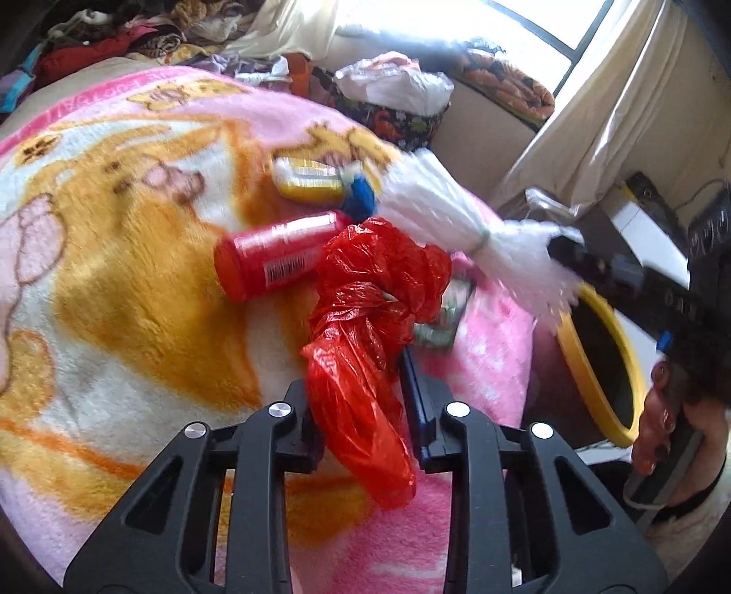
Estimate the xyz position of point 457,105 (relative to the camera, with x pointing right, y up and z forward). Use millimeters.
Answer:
(476, 956, 1169)

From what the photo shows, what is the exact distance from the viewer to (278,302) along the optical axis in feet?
0.506

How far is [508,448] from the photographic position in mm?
63

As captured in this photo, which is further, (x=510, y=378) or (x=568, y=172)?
(x=568, y=172)

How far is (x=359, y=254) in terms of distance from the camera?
117 mm

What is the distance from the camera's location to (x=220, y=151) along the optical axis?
228 mm

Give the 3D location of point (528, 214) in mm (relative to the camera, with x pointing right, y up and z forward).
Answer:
(757, 351, 1110)

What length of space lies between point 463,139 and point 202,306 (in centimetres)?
152.7

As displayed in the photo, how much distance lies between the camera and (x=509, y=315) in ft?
0.839

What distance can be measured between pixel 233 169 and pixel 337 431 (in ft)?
0.742

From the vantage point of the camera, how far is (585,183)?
912 millimetres

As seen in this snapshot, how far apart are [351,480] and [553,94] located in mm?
1838

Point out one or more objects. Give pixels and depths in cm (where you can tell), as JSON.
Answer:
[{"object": "red bottle", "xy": [270, 260], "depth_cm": 13.2}, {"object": "pink blanket", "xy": [114, 273]}, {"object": "crumpled red plastic bag", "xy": [365, 329], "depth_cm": 10.5}, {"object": "yellow packet", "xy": [306, 178], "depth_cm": 20.5}]

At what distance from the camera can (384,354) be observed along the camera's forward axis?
106 millimetres

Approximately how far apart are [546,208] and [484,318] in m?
1.099

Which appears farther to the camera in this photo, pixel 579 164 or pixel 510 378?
pixel 579 164

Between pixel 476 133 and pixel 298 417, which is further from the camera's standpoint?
pixel 476 133

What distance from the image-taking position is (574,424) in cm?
22.1
